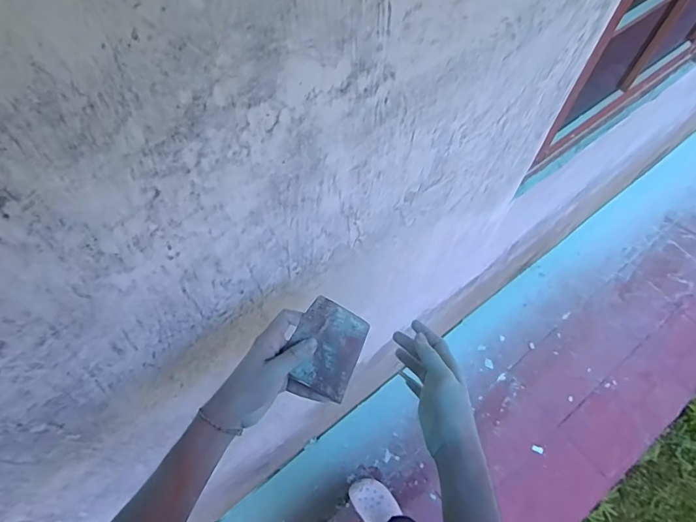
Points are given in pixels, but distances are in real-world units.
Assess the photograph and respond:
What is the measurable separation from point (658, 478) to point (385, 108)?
8.287 ft

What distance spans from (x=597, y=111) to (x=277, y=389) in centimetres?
108.3

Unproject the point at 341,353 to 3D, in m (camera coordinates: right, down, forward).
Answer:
(-0.008, 0.109, 0.541)

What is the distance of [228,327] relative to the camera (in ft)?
2.092

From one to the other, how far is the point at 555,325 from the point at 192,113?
2.283 metres

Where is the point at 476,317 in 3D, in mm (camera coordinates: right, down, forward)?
(625, 275, 2247)

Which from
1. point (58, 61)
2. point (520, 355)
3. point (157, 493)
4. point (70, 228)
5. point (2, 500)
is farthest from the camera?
point (520, 355)

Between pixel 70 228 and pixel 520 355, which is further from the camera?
pixel 520 355

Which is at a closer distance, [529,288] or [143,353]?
[143,353]

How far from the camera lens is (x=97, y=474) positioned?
2.347ft

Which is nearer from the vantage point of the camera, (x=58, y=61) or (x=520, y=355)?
(x=58, y=61)

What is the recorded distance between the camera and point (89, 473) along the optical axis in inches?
27.39

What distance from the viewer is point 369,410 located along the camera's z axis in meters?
2.008

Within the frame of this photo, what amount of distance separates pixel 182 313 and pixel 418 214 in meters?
0.428

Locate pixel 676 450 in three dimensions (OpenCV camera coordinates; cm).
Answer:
(159.0, 91.8, 223.1)

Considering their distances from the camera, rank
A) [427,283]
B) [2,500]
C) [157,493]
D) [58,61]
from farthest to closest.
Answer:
[427,283] > [2,500] > [157,493] > [58,61]

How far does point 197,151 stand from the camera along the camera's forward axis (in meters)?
0.367

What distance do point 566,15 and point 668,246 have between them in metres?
2.322

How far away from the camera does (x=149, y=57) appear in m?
0.286

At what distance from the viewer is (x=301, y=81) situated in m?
0.384

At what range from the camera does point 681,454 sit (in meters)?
2.227

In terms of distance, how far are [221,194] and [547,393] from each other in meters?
2.071

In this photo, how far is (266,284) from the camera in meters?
0.615
